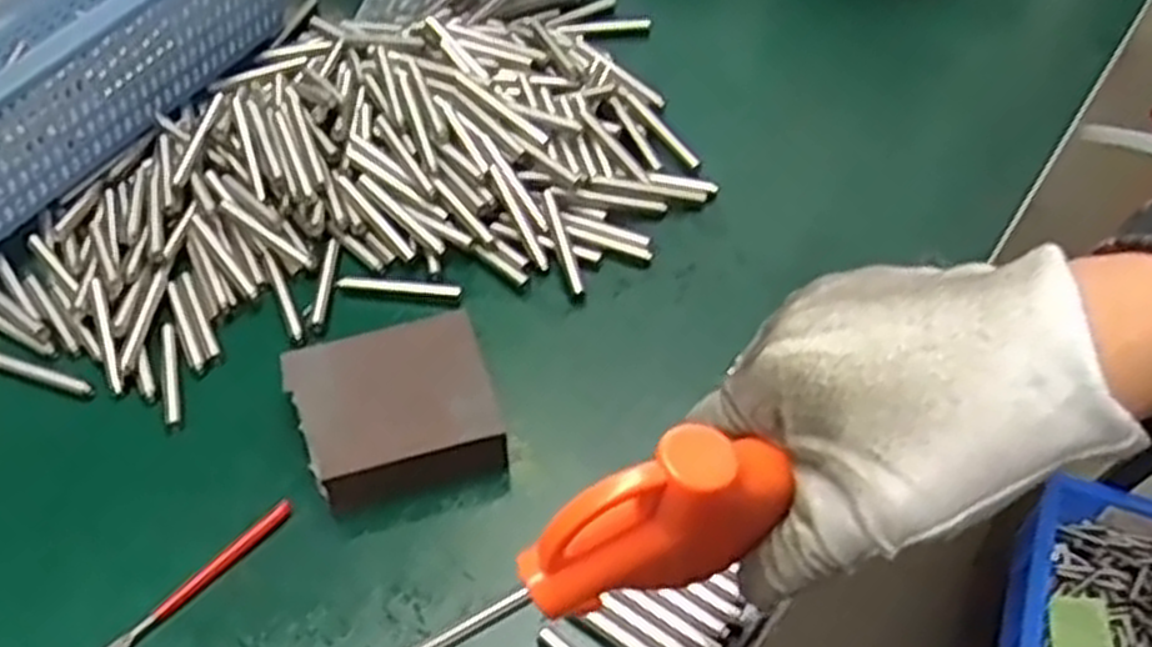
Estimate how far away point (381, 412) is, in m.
0.40
